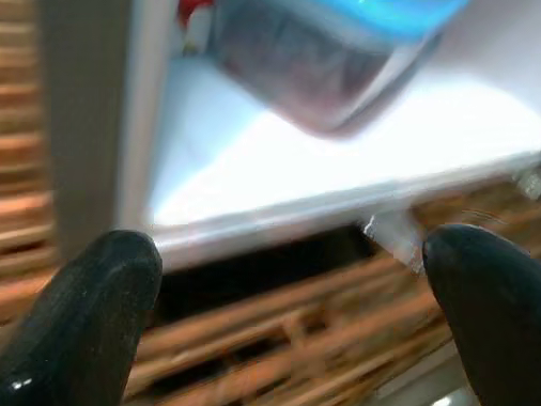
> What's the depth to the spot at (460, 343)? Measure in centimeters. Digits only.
9.2
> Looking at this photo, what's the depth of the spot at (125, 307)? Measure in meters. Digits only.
0.080
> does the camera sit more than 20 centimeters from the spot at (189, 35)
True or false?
true
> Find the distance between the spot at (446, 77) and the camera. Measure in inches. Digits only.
14.5
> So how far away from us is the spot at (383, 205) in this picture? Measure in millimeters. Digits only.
293
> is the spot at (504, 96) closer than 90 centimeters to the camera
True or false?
true
